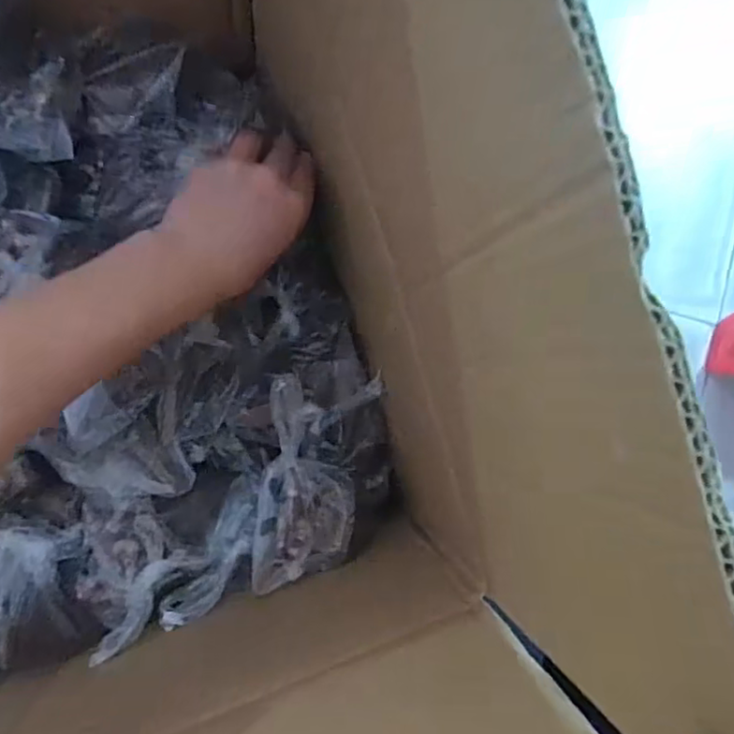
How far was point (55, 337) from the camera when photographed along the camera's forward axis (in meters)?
0.26

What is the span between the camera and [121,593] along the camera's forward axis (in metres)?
0.41

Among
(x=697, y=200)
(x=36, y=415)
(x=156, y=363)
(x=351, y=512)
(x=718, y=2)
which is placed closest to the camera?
(x=36, y=415)

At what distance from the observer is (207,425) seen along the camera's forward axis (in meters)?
0.42

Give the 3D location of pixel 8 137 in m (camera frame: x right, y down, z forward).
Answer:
(-0.211, -0.135, 0.351)

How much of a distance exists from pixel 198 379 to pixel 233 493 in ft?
0.29

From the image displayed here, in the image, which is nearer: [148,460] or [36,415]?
[36,415]

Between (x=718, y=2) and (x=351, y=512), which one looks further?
(x=718, y=2)

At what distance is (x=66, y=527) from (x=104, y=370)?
0.616ft

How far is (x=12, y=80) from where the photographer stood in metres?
0.34

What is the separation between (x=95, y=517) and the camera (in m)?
0.41

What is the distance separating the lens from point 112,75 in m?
0.39

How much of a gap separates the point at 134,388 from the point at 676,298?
1.839 ft

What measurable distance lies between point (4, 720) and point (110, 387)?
0.21 meters

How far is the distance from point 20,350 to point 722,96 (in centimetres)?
93.3

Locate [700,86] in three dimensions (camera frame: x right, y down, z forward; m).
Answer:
(0.473, -0.397, 0.851)

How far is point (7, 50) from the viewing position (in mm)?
338

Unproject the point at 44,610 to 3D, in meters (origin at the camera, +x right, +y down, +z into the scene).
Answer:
(-0.211, 0.159, 0.392)

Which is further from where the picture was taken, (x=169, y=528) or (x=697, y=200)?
(x=697, y=200)

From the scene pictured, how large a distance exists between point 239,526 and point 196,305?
0.19 m

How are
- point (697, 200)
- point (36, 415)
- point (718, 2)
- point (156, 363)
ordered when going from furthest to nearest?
1. point (718, 2)
2. point (697, 200)
3. point (156, 363)
4. point (36, 415)

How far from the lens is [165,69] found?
0.40 m

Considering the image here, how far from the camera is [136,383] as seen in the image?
1.228 ft
